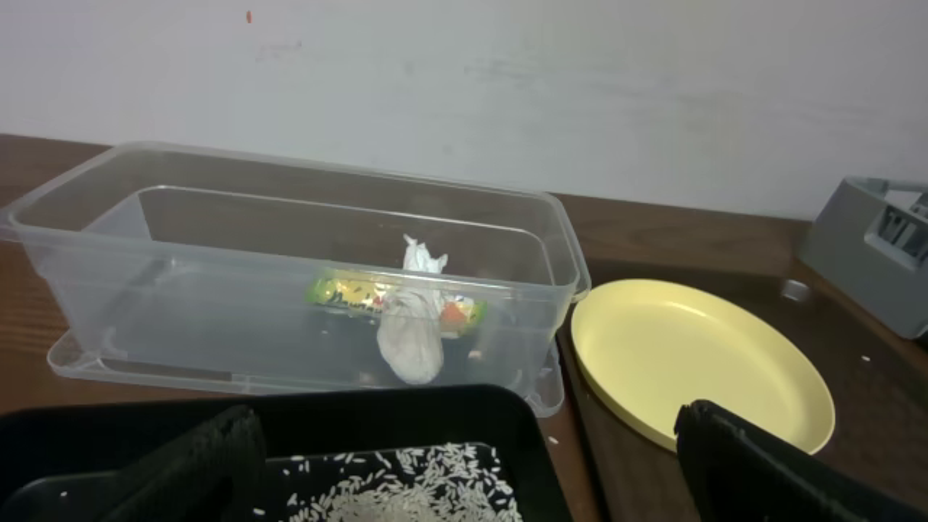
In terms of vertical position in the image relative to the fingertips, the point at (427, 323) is further up.
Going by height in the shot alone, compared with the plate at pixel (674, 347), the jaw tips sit lower.
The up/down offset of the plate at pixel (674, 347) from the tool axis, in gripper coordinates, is 15.6 cm down.
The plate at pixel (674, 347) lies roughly 33.1 cm from the fingertips.
